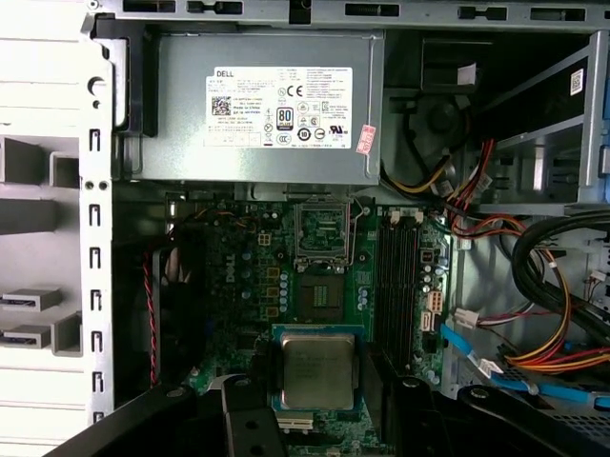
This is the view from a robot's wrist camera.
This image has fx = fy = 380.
What is the longest dimension of the power supply, in meters? No need to be exact.
Answer: Judging from the image, the power supply is about 0.12 metres long.
Grasp planning: width of the power supply, in meters? No need to be exact.
Answer: The width of the power supply is 0.08 metres.
Between the power supply and the cpu, which is nearer the lens?
Answer: Measured from the camera, the closer of the cpu and the power supply is the cpu.
How far would I have to move to get from the cpu at column 316, row 368 to the power supply at column 258, row 106 in a straight line, in meters? No need to be exact.
Answer: A straight line from the cpu to the power supply would be 0.14 metres long.
